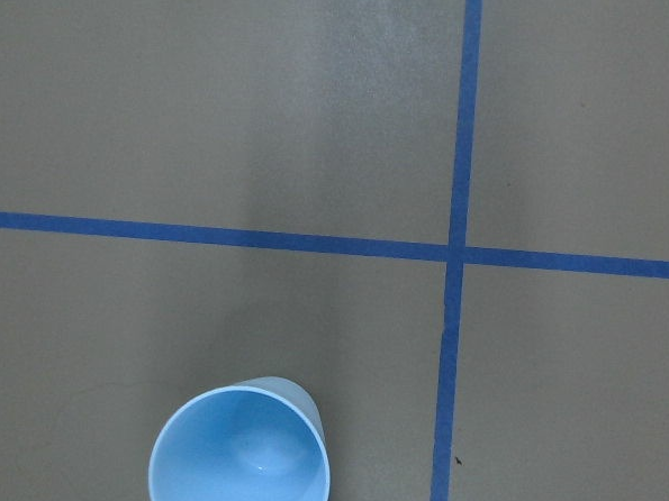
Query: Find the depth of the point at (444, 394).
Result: The point at (444, 394) sits about 30.0 centimeters away.
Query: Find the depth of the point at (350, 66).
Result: The point at (350, 66) sits about 31.5 centimeters away.
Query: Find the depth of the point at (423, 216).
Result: The point at (423, 216) sits about 30.7 centimeters away.
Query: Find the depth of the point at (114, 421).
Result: The point at (114, 421) sits about 30.8 centimeters away.
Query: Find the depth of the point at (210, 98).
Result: The point at (210, 98) sits about 31.8 centimeters away.
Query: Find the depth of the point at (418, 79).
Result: The point at (418, 79) sits about 31.2 centimeters away.
